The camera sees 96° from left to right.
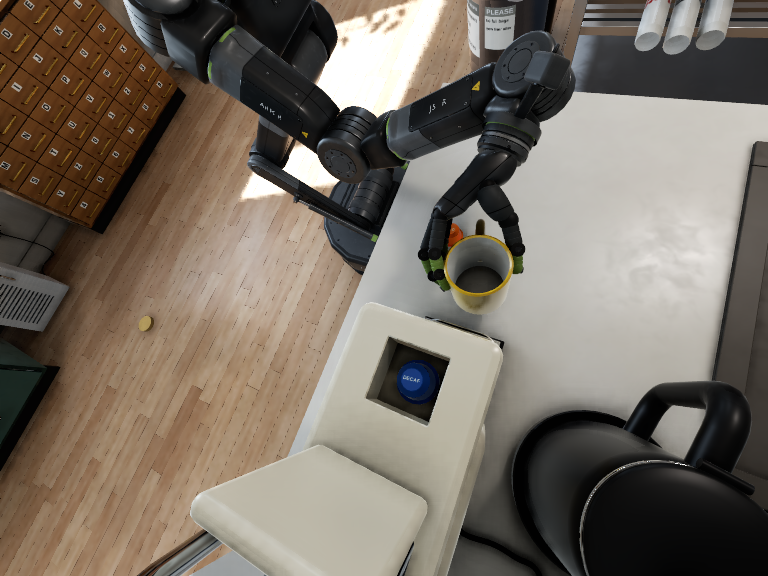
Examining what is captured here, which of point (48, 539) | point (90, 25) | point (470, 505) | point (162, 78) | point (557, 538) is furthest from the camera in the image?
point (162, 78)

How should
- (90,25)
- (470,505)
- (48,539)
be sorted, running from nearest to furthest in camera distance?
(470,505) < (48,539) < (90,25)

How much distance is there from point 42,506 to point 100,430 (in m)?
0.43

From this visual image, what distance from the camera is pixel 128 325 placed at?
1906 millimetres

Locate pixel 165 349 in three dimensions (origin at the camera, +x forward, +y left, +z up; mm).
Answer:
(1787, 1134, -319)

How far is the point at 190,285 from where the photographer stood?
1877 mm

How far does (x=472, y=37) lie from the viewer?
1.33 meters

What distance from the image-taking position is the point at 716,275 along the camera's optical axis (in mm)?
448

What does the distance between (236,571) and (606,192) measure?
707 mm

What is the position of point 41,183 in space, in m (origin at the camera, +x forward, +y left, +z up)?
(1.836, 1.826, 0.557)

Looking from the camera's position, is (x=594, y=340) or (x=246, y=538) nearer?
(x=246, y=538)

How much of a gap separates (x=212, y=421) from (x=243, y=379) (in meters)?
0.23

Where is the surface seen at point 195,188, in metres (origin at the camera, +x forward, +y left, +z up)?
(2.108, 1.154, 0.609)

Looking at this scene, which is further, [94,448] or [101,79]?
[101,79]

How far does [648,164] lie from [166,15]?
2.366 feet

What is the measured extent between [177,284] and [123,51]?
1.40 metres

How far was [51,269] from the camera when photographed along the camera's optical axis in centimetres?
223.4

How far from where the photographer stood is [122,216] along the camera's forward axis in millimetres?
2209

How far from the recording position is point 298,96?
53.1 cm

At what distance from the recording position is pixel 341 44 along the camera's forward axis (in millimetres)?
2162

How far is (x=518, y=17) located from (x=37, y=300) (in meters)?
2.81

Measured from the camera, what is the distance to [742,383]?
401 millimetres

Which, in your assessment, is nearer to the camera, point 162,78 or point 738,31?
point 738,31
